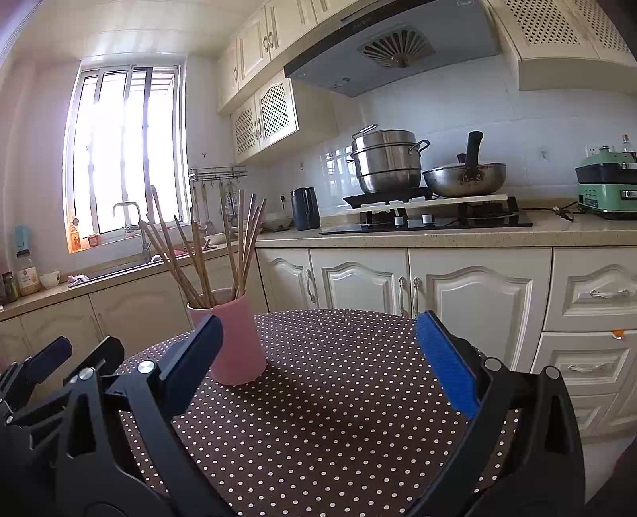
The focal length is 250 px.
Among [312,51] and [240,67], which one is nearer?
[312,51]

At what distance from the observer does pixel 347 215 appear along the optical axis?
152.1 cm

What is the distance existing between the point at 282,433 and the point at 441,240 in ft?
1.836

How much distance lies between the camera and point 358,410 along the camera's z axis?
0.660 ft

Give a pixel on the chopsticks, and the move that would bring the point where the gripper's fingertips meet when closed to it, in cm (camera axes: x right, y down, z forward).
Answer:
(200, 263), offset (-16.9, -1.0, 18.4)

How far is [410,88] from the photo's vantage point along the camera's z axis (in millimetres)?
1032

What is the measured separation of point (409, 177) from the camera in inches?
34.41

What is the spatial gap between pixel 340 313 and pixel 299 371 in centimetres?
17.1

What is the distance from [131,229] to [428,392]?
1669 millimetres

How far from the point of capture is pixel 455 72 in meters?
0.842

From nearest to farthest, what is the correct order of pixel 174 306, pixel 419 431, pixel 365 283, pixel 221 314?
pixel 419 431
pixel 221 314
pixel 365 283
pixel 174 306

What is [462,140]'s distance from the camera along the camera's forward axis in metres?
0.938

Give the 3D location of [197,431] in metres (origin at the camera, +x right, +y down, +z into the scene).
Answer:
(-0.128, 0.196, 0.175)

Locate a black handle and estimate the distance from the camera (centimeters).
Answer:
[473,150], 49.9 centimeters

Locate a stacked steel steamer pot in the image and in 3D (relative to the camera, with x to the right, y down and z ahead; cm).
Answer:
(386, 163), at (25.0, -30.5, 87.1)

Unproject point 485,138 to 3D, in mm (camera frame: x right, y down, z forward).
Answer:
(753, -482, 856)

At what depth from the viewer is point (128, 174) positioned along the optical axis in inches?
48.91

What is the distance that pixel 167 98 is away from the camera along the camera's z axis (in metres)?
1.378

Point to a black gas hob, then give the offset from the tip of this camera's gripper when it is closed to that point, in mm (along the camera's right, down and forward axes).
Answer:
[430,221], offset (334, -107, 566)

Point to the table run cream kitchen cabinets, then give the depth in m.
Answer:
(438, 290), 0.614 m

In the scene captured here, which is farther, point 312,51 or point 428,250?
point 312,51

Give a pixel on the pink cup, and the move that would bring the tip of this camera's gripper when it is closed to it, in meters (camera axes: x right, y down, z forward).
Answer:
(239, 342), offset (-0.096, 0.079, 0.133)

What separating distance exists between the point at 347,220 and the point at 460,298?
1.007 meters
